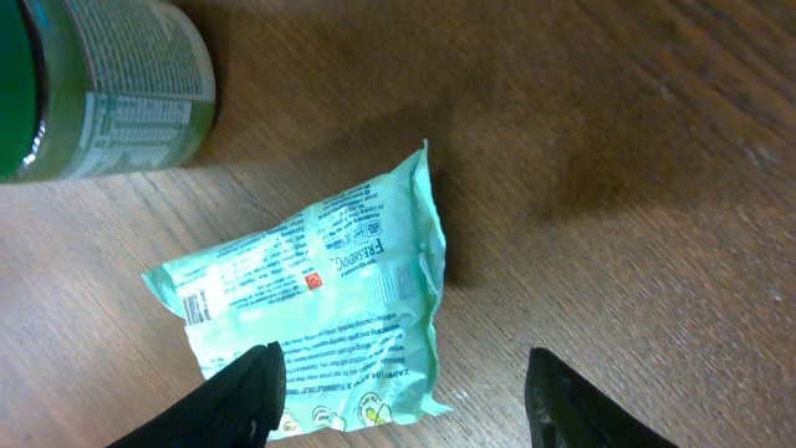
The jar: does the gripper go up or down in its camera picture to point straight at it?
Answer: Up.
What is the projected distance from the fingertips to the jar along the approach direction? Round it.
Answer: 0.05 m.
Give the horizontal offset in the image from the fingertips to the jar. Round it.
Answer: Left by 0.08 m.
